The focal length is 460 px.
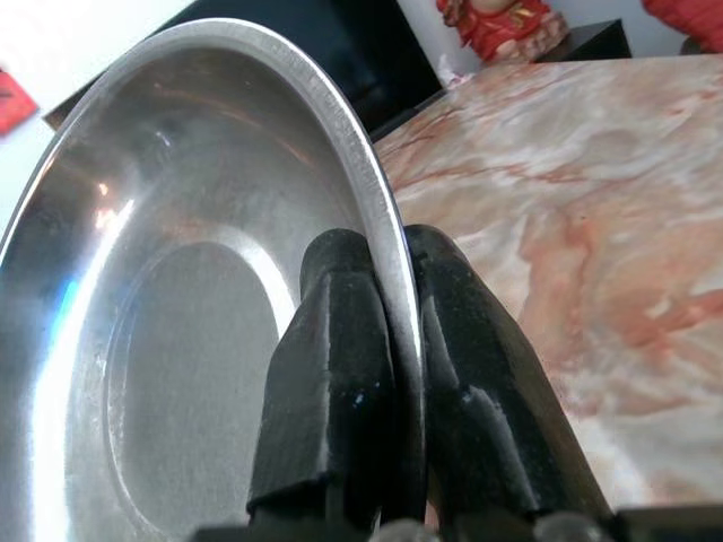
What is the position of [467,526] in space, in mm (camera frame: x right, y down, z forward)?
(15, 35, 60)

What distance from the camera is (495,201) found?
422 millimetres

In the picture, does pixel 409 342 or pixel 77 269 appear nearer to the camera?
pixel 409 342

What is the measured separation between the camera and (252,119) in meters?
0.134

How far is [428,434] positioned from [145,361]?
0.131m

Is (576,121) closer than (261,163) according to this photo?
No

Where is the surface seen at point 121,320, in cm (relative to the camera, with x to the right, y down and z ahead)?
(-9.2, 2.0, 17.6)

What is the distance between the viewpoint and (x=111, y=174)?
0.558 ft

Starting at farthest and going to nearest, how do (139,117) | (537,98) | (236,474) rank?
(537,98) > (139,117) > (236,474)

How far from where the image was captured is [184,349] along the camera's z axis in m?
0.147

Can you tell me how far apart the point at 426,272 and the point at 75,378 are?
6.64 inches

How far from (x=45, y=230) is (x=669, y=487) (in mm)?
257

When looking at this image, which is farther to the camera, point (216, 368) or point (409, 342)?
point (216, 368)

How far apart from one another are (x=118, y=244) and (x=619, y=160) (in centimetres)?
35.5

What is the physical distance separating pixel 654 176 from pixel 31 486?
38.5 cm

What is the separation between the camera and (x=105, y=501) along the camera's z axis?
0.155 meters

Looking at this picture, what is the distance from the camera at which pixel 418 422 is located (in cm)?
6.3

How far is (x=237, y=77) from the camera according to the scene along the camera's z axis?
0.121m

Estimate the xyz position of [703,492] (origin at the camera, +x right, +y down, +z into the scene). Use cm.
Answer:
(12.5, 8.1, 16.3)

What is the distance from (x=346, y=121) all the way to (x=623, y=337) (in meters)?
0.214

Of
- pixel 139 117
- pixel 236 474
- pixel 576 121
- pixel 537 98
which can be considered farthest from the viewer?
pixel 537 98

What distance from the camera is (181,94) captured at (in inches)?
5.63

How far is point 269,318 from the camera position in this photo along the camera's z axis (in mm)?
126
